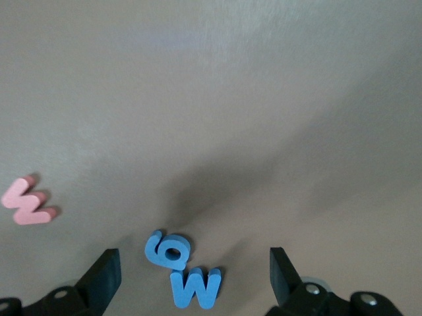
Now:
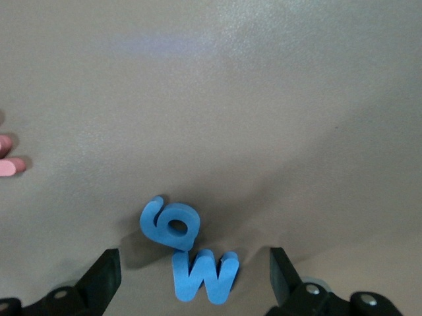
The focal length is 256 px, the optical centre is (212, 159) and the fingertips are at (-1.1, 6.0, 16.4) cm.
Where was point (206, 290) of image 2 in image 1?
[198, 299]
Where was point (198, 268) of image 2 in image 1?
[190, 283]
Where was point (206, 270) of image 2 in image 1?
[197, 284]
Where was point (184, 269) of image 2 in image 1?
[180, 284]
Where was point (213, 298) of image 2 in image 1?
[203, 305]
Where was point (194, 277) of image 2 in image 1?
[188, 290]
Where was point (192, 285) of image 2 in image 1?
[187, 295]
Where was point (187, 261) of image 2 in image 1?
[181, 277]
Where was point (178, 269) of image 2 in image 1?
[175, 284]
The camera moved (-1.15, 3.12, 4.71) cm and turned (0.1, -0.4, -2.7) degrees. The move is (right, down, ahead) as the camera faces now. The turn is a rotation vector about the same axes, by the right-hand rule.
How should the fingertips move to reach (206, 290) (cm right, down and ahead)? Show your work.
Match in image 1: (198, 299)
Lens distortion: small
Without the rotation = (198, 299) rotated by (-0.1, 0.4, 2.7) degrees = (193, 299)
Shift in x = 193 - 206 = -13 px
Pixels from centre = 193 - 212 = -19 px
Depth = (focal length * move right - pixels from centre * move ahead) / shift = (256 * (-1.15) - (-19) * 4.71) / (-13) = (-294.4 - (-89.49)) / (-13) = -204.91 / (-13) = 15.8 cm
Right of the camera ≈ -0.4 cm
Down from the camera ≈ 8.3 cm
Offset = (right, down, depth) - fingertips = (-0.4, 8.3, 15.8) - (-1.1, 6.0, 16.4) = (0.7, 2.3, -0.6) cm
Between the fingers? no
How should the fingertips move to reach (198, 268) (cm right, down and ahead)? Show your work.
Match in image 1: (190, 283)
Lens distortion: small, but the shift is too small to rely on once the turn is undone
Depth by eye ≈ 14.6 cm
Right of the camera = (x - centre x) * depth / focal length = (198 - 212) * 14.6 / 256 = -0.8 cm
Down from the camera = (y - centre y) * depth / focal length = (268 - 159) * 14.6 / 256 = 6.2 cm
Offset = (right, down, depth) - fingertips = (-0.8, 6.2, 14.6) - (-1.1, 6.0, 16.4) = (0.3, 0.2, -1.8) cm
Between the fingers? yes
